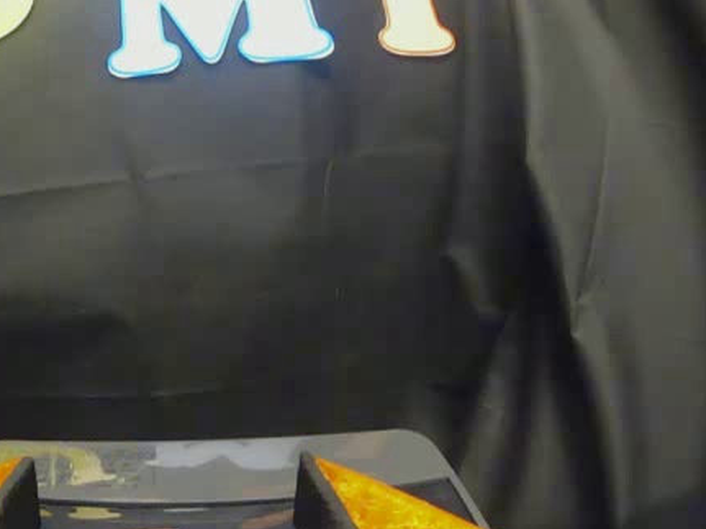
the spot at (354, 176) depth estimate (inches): 35.7
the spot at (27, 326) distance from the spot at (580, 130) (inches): 40.1
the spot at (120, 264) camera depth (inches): 31.2
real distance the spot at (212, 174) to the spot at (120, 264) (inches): 8.8
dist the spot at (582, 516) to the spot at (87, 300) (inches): 41.1
